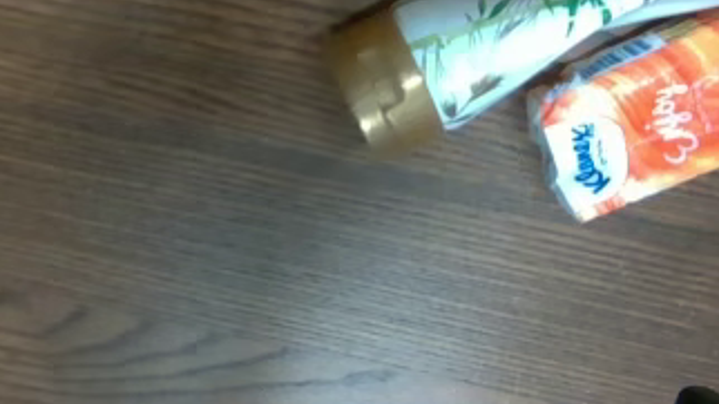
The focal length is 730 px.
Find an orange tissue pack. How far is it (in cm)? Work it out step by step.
Location: (662, 112)
Opposite edges: (628, 41), (684, 182)
Span in the image = sqrt((684 - 628)^2 + (182 - 41)^2) = 152 px
Actual span: about 5.0 cm
Depth = focal length * actual span / span in the image = 730 * 5.0 / 152 = 24.0 cm
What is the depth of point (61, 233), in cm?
32.4
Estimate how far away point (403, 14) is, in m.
0.234
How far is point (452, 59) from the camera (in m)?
0.227
